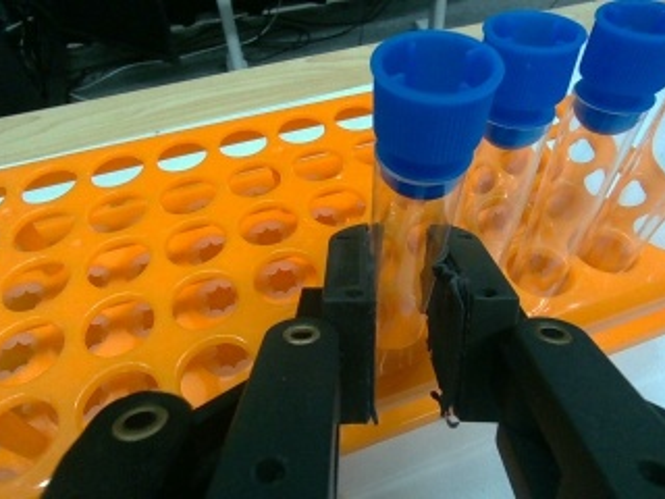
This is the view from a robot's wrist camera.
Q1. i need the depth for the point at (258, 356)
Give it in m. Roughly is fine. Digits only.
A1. 0.07

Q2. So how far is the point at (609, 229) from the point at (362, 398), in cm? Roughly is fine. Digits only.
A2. 8

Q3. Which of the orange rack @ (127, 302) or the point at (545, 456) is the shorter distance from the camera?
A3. point at (545, 456)

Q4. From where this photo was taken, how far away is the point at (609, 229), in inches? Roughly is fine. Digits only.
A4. 5

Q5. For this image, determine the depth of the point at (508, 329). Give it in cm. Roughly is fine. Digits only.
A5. 7

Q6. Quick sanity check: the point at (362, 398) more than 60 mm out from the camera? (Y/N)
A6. Y

